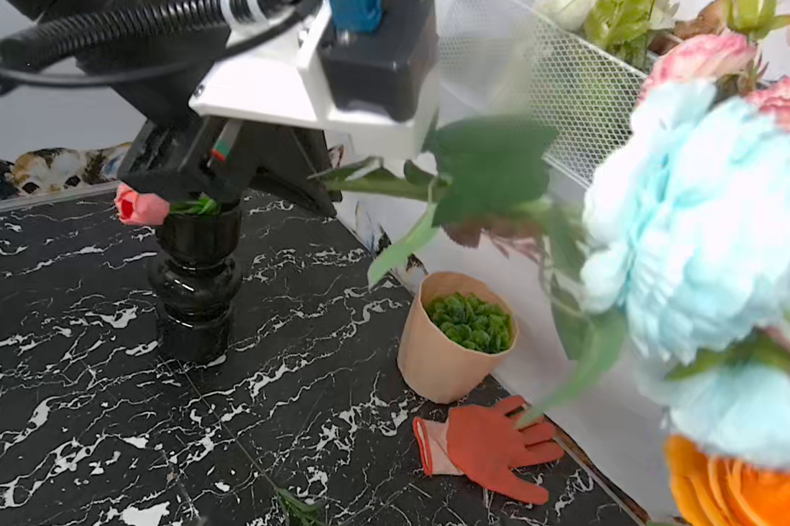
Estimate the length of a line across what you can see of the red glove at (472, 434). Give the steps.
Real span ≈ 18.9 cm
Edge pixels: (416, 418), (556, 459)
Span in pixels = √((556 − 416)² + (459 − 418)²) = 146 px
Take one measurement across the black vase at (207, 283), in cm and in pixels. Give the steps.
Real span ≈ 8.9 cm
Edge pixels: (150, 284), (239, 283)
Span in pixels = √((239 − 150)² + (284 − 283)²) = 89 px
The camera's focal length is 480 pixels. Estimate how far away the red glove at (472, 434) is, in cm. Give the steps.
Distance = focal length × real span ÷ span in pixels = 480 × 18.9 ÷ 146 = 62.1 cm
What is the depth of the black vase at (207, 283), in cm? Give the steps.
Distance = focal length × real span ÷ span in pixels = 480 × 8.9 ÷ 89 = 48.0 cm
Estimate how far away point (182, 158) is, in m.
0.19
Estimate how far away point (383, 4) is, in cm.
14.3
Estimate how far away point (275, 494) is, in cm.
50.3
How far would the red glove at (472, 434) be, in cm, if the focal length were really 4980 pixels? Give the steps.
Distance = focal length × real span ÷ span in pixels = 4980 × 18.9 ÷ 146 = 644.7 cm
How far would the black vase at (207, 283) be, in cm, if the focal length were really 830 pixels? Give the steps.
Distance = focal length × real span ÷ span in pixels = 830 × 8.9 ÷ 89 = 83.0 cm
